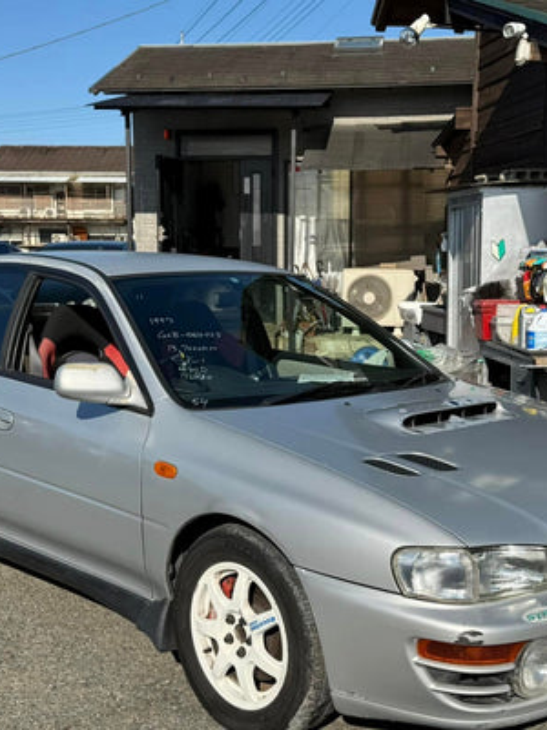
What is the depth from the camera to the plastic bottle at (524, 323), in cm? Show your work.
Edge pixels: (531, 305), (515, 346)
Real span parallel to the image plane ≈ 33.1 cm
Span in pixels = √((531 - 515)² + (346 - 305)²) = 44 px
Focal length ≈ 930 px
Distance = focal length · real span / span in pixels = 930 · 33.1 / 44 = 699.6 cm
